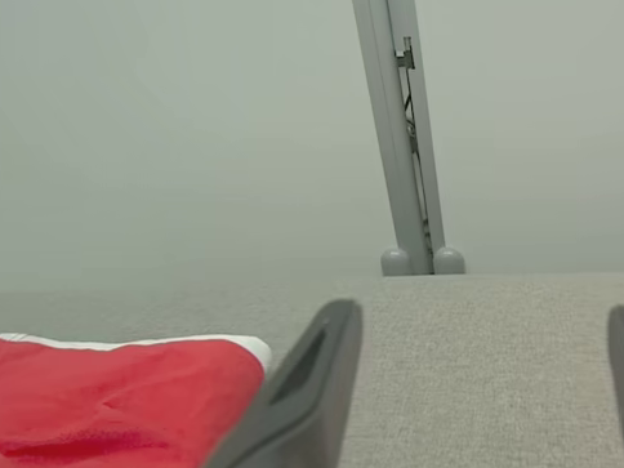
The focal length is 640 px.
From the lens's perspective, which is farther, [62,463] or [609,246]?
[609,246]

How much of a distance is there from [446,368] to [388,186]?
439 mm

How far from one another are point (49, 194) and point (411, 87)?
0.54m

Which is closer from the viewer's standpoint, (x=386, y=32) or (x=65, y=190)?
(x=386, y=32)

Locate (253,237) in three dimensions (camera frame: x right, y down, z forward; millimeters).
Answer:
(-73, 5, 889)

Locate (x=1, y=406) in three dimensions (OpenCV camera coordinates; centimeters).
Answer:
(-14.5, 8.4, 34.3)

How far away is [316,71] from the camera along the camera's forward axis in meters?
0.75

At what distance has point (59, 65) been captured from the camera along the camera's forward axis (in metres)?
0.88

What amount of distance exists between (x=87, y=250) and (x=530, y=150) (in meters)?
0.65

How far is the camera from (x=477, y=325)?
1.328 feet

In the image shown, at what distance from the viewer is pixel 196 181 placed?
34.69 inches

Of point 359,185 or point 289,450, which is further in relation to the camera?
point 359,185

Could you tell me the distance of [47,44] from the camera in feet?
2.86

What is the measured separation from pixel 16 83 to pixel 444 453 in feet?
2.62

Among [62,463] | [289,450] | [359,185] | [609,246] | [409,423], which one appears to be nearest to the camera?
[289,450]

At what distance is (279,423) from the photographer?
82 mm

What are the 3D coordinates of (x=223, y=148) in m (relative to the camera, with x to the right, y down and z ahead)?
(-0.102, -0.104, 0.844)

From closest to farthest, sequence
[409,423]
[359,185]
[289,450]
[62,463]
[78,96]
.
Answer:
[289,450] < [62,463] < [409,423] < [359,185] < [78,96]

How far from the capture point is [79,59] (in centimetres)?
86.4

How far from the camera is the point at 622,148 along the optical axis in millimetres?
646

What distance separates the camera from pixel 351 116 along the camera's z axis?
75.9 centimetres

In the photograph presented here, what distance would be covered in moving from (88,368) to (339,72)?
1.563 feet

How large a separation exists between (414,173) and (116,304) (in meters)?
0.37
